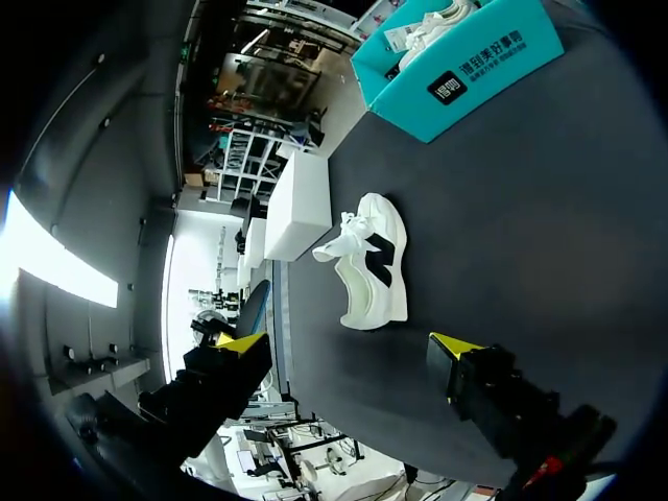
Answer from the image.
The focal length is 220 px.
- I wonder if the surface at <391, 206> is further away from the camera than the surface at <295, 379>. (yes/no)
- no
- Depth estimate for the surface at <201, 185>, please. No need to be exact. Tell me briefly.
- The camera sees the surface at <201, 185> at a depth of 401 centimetres.
- How far into the scene is the surface at <296, 78>, counting from the camera? No need to be exact. Tell me briefly.
- Relative to the camera, the surface at <296, 78> sits at a depth of 377 centimetres.
- Where along the depth axis is the surface at <429, 91>, counting from the camera? No need to be exact. Tell me briefly.
- The surface at <429, 91> sits 27 centimetres from the camera.
- What is the depth value of the surface at <301, 411>? No need to be exact. Tell me briefly.
- The distance from the camera to the surface at <301, 411> is 168 centimetres.
- Depth reading at the surface at <457, 241>? No need to be exact. Tell me briefly.
- From the lens, the surface at <457, 241> is about 33 centimetres away.
